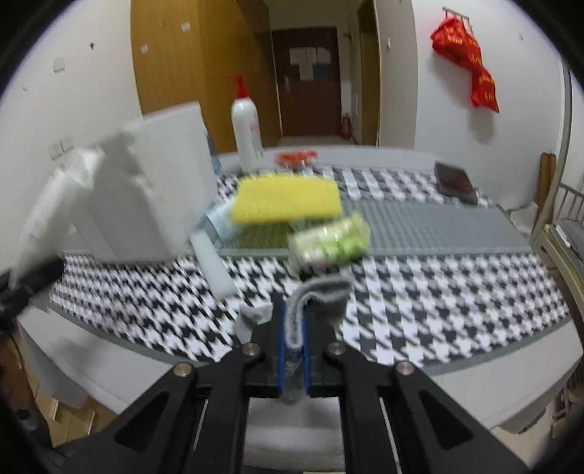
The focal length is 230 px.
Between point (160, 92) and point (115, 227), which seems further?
point (160, 92)

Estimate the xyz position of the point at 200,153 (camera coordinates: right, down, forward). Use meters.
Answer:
(-0.132, -0.135, 0.280)

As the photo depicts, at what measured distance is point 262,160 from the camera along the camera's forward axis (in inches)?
16.67

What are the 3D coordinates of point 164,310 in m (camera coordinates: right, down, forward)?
(-0.123, 0.059, 0.183)

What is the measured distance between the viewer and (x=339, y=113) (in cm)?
320.4

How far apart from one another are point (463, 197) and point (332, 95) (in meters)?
3.660

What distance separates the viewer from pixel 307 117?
10.860ft

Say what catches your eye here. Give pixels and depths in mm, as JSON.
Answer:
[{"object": "green packet", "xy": [328, 244], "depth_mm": 191}, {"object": "grey cloth", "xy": [321, 295], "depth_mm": 115}, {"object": "pump bottle", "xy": [246, 134], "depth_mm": 361}, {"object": "table", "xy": [456, 291], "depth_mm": 167}, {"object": "yellow sponge", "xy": [288, 201], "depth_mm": 219}]

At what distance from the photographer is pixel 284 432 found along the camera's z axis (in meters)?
0.104

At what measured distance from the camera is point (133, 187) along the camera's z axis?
165 millimetres

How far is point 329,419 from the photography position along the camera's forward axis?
109 millimetres

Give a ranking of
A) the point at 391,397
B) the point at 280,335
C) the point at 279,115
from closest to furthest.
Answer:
the point at 391,397 → the point at 280,335 → the point at 279,115

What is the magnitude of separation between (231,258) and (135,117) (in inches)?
66.24

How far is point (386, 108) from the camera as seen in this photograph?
1476 mm

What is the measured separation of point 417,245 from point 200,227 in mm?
272

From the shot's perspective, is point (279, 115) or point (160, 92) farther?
point (279, 115)

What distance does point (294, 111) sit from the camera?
3.260 meters

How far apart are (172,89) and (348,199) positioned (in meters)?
1.540
